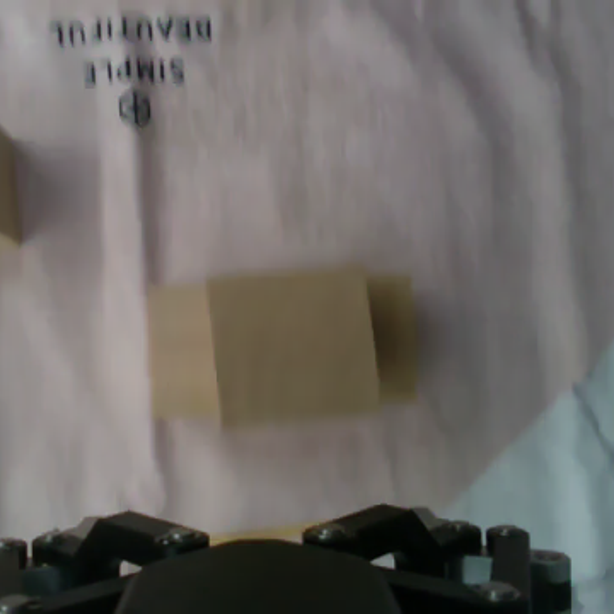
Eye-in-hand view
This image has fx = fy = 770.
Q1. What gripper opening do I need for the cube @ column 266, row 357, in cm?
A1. 5.3 cm

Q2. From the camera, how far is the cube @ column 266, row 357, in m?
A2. 0.278 m

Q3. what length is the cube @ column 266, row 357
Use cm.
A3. 11.6 cm

